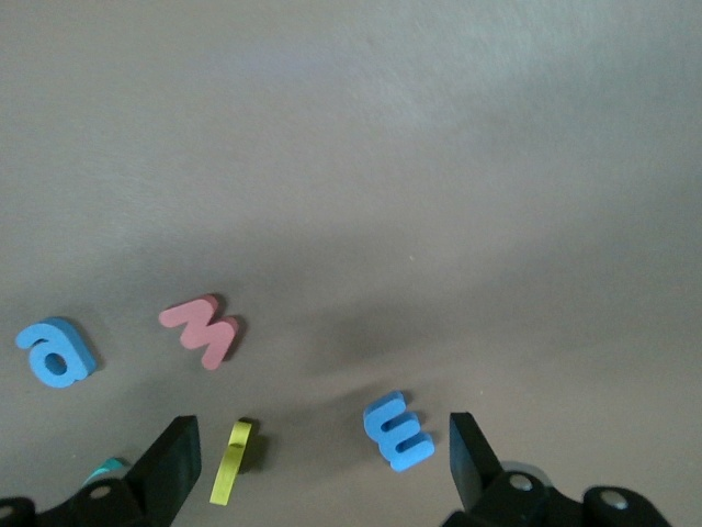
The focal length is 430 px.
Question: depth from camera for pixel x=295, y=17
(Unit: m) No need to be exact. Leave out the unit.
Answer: 0.17

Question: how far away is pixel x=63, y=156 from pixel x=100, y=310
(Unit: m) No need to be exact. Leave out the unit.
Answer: 0.07

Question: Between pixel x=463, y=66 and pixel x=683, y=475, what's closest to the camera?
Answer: pixel x=463, y=66

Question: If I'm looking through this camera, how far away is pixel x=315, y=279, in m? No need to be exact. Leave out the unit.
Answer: 0.20

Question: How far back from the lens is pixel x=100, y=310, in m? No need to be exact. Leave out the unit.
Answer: 0.20

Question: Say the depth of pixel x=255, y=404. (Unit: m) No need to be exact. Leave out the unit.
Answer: 0.21

